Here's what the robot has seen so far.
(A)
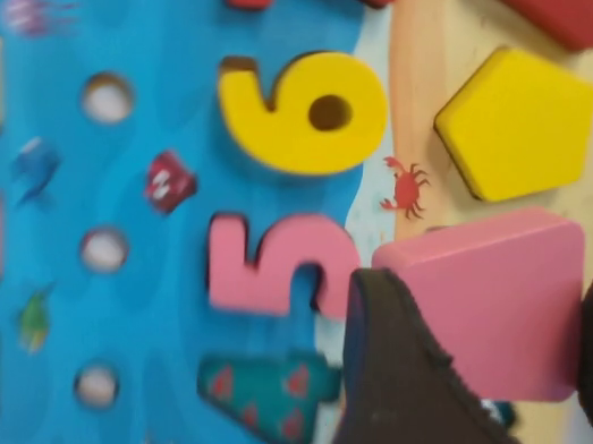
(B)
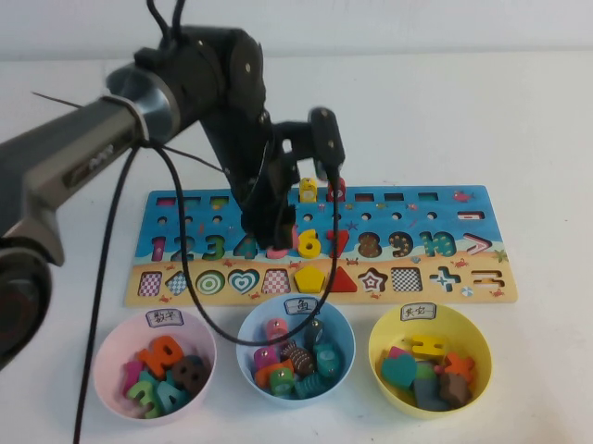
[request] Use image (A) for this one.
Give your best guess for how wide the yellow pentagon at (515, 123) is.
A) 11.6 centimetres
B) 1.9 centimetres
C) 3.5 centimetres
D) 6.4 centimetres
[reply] C
